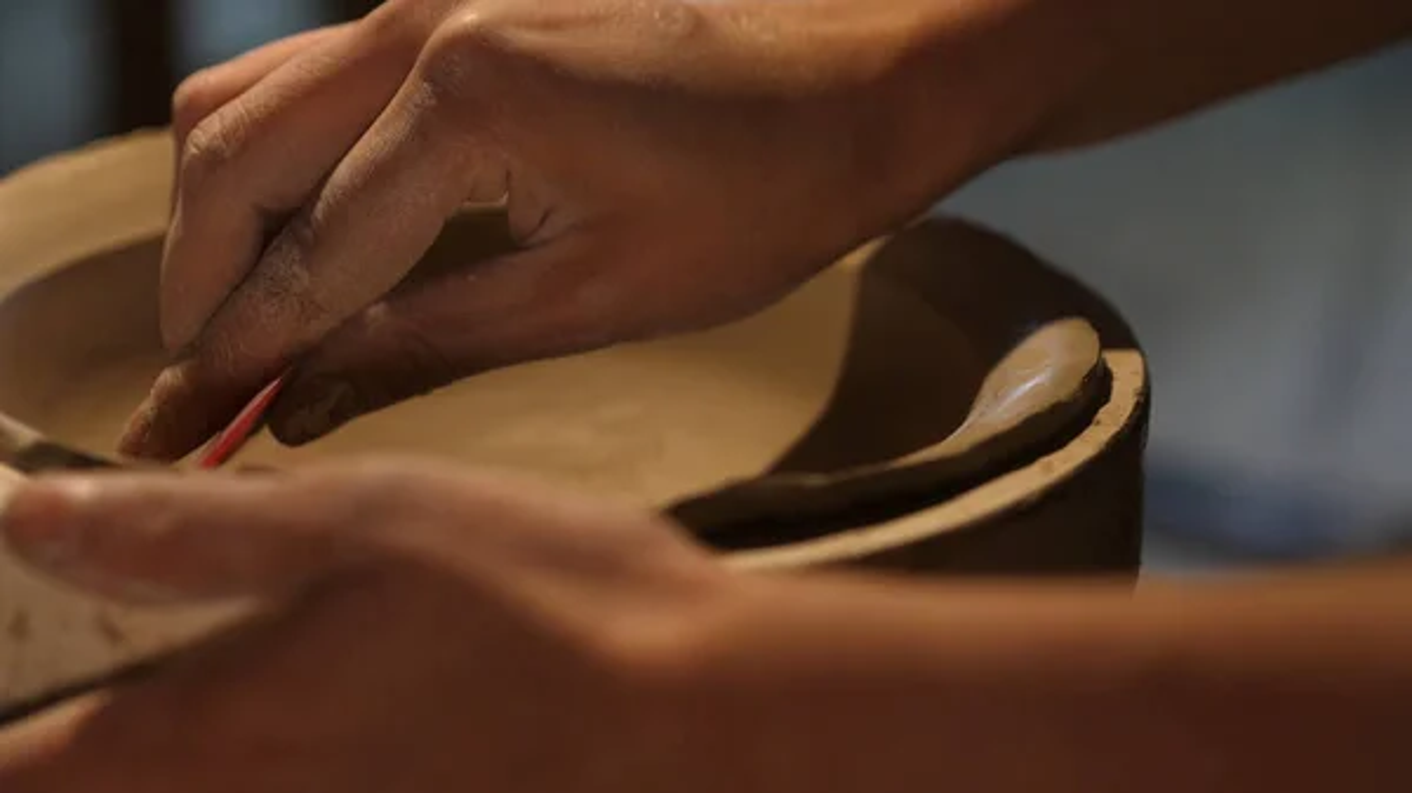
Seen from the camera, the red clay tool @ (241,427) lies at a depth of 20.2 inches.
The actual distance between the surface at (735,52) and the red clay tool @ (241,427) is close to 4.4 inches.
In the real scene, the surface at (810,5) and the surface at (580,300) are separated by 2.8 inches, point to point.
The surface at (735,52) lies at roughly 20.1 inches from the camera.
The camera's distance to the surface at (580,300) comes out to 20.4 inches.
